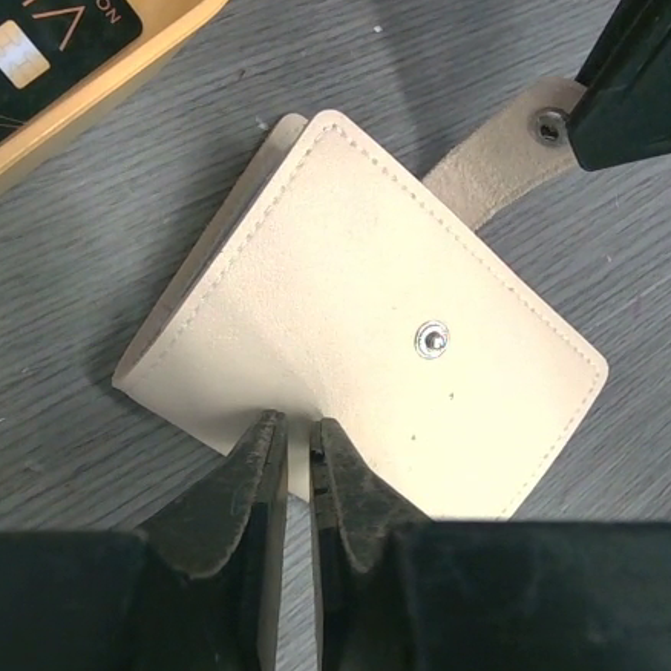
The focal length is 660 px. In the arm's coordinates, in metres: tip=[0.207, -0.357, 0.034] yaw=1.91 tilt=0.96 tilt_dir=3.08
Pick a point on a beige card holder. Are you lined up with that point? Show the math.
Beige card holder: at (336, 270)
Spot straight below the gripper: (259, 420)
Offset right in the image ≈ 0.004 m
Offset up in the image ≈ 0.035 m
Image right, in the arm's axes = (cos(yaw), sin(yaw)) = (cos(1.91), sin(1.91)) = (-0.333, 0.943)
Image up, in the arm's axes = (-sin(yaw), cos(yaw)) = (-0.943, -0.333)
Move = offset right × image right + offset up × image up = 0.004 × (-0.333, 0.943) + 0.035 × (-0.943, -0.333) = (-0.034, -0.008) m
Goal = tip + move = (0.207, -0.357) + (-0.034, -0.008) = (0.173, -0.365) m
Length of the move = √((-0.034)² + (-0.008)²) = 0.035 m
Lined up (within 0.02 m)? 0.035 ≥ 0.02, so no
